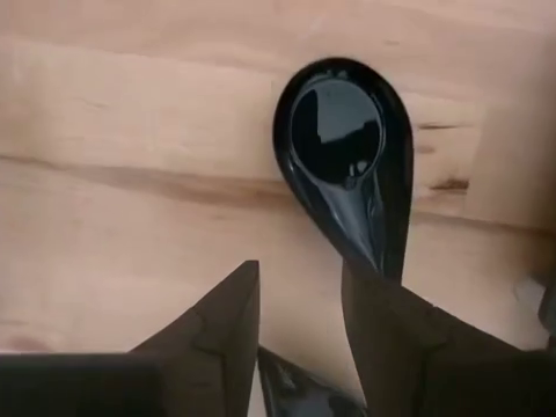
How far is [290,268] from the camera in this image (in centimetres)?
16.1

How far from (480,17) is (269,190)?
0.102 meters

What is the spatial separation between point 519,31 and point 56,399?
17.7cm

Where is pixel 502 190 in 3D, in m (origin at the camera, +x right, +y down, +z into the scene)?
(0.092, -0.007, 0.156)

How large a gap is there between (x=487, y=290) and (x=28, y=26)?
8.48 inches

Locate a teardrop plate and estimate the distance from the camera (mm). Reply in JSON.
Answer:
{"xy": [346, 156], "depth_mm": 147}

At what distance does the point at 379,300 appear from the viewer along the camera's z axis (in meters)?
0.080

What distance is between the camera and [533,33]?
5.63 inches

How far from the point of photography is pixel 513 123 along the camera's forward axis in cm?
15.0

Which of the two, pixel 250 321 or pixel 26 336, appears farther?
pixel 26 336

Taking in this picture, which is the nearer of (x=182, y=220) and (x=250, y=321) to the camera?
(x=250, y=321)

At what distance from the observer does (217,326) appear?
0.214 ft

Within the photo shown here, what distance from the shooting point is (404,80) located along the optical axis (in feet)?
0.482

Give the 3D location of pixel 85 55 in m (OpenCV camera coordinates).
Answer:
(-0.075, -0.060, 0.144)

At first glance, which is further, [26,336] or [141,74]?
[26,336]

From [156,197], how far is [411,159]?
10.5 cm

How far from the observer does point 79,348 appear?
6.71 inches

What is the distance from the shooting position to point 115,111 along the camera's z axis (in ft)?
0.488
